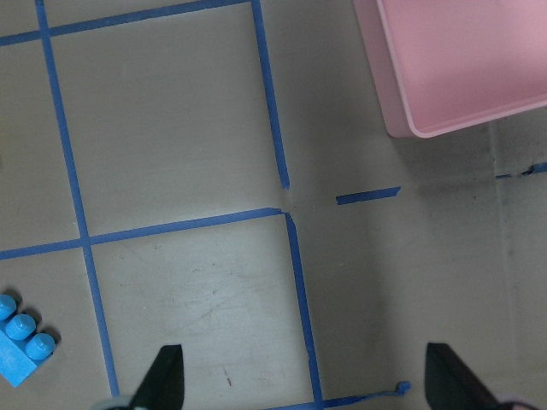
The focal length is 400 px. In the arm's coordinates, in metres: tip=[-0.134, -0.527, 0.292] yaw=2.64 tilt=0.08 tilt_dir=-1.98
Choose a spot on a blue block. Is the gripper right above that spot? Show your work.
Blue block: pixel (21, 342)
Where the gripper would land: (290, 246)
Error right in the picture ≈ -0.312 m
Error up in the picture ≈ -0.104 m
Picture right, in the arm's axes = (cos(yaw), sin(yaw)) = (cos(2.64), sin(2.64)) = (-0.877, 0.481)
Picture up, in the arm's axes = (-sin(yaw), cos(yaw)) = (-0.481, -0.877)
Move = error right × picture right + error up × picture up = -0.312 × (-0.877, 0.481) + (-0.104) × (-0.481, -0.877) = (0.324, -0.059) m
New position = tip + move = (-0.134, -0.527) + (0.324, -0.059) = (0.190, -0.586) m
Length of the move = √(0.324² + (-0.059)²) = 0.329 m
Lined up (within 0.02 m)? 0.329 ≥ 0.02, so no
